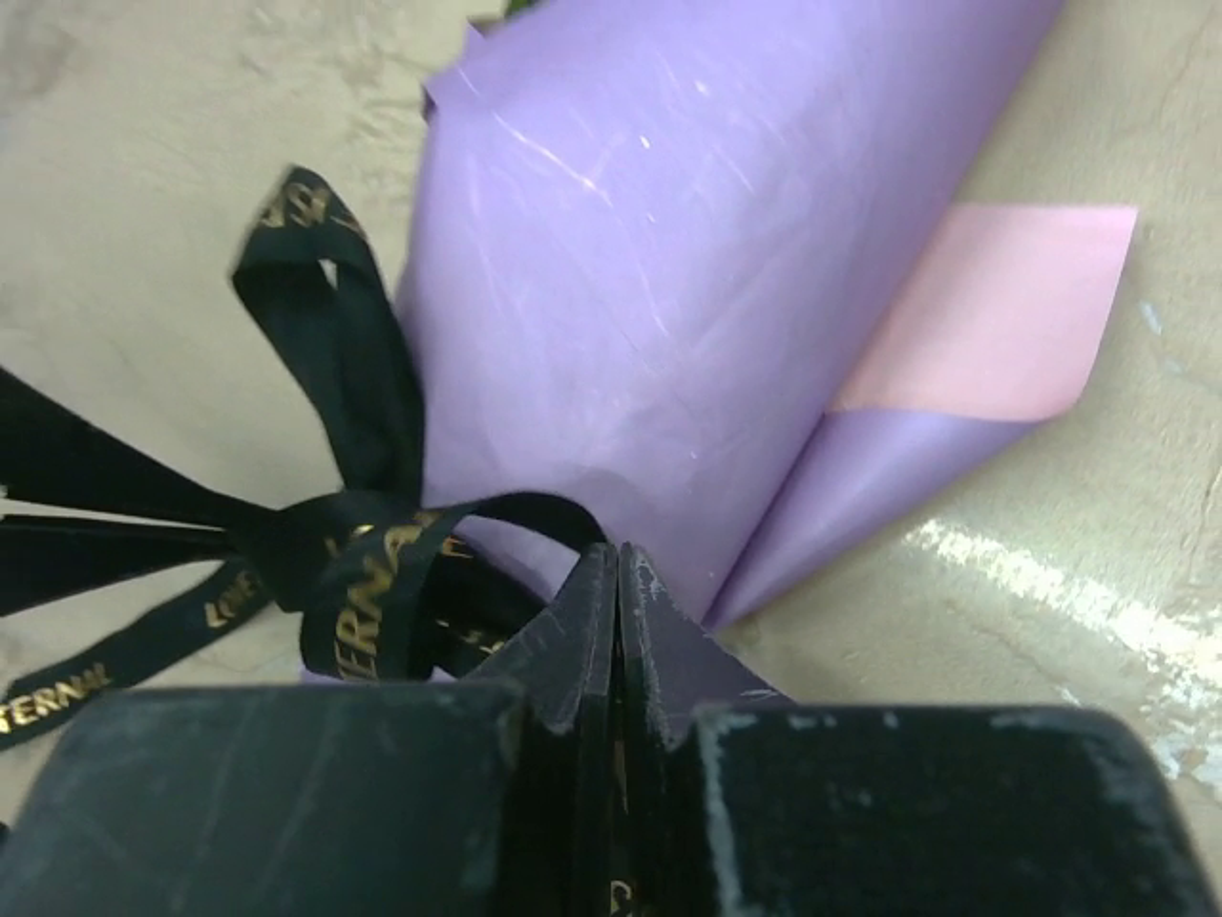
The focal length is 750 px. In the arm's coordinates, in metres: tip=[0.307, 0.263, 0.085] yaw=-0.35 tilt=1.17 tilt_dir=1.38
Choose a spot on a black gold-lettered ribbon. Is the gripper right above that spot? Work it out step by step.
Black gold-lettered ribbon: pixel (396, 600)
Where the gripper would land: (712, 594)
Offset right in the image ≈ -0.045 m
Offset up in the image ≈ -0.008 m
Image right, in the arm's axes = (cos(yaw), sin(yaw)) = (cos(-0.35), sin(-0.35)) = (0.939, -0.343)
Image up, in the arm's axes = (-sin(yaw), cos(yaw)) = (0.343, 0.939)
Move = offset right × image right + offset up × image up = -0.045 × (0.939, -0.343) + (-0.008) × (0.343, 0.939) = (-0.045, 0.008) m
New position = tip + move = (0.307, 0.263) + (-0.045, 0.008) = (0.262, 0.271) m
Distance to move = √((-0.045)² + 0.008²) = 0.046 m
Lined up (within 0.02 m)? 0.046 ≥ 0.02, so no
